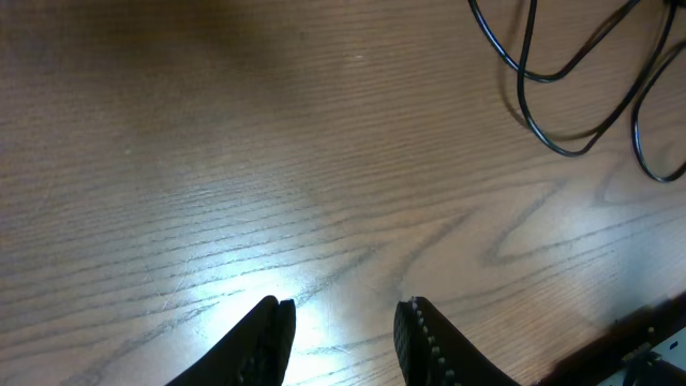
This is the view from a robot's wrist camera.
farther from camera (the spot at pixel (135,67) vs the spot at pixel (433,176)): spot at pixel (433,176)
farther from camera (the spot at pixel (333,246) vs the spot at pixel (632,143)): spot at pixel (632,143)
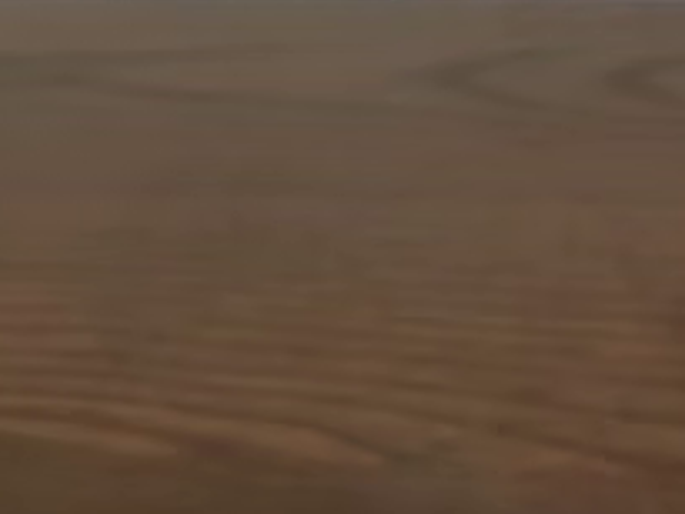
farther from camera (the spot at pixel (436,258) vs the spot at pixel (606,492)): spot at pixel (436,258)
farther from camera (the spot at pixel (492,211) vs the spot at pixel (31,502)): spot at pixel (492,211)
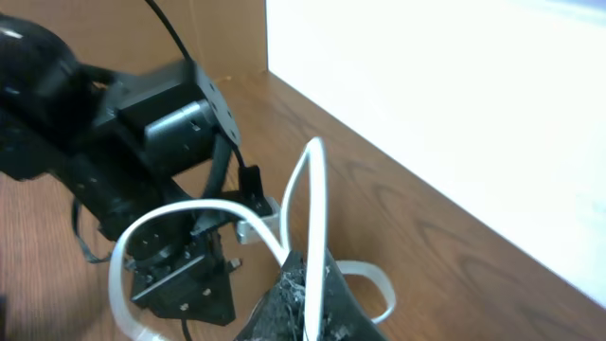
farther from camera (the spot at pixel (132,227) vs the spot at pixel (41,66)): spot at pixel (132,227)
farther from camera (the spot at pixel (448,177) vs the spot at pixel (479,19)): spot at pixel (448,177)
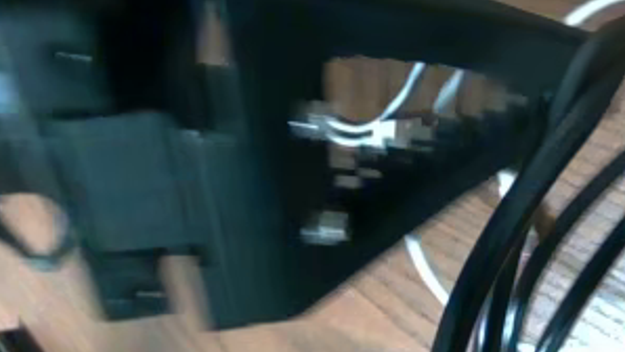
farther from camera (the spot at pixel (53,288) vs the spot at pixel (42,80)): spot at pixel (53,288)
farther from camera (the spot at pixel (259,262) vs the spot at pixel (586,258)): spot at pixel (586,258)
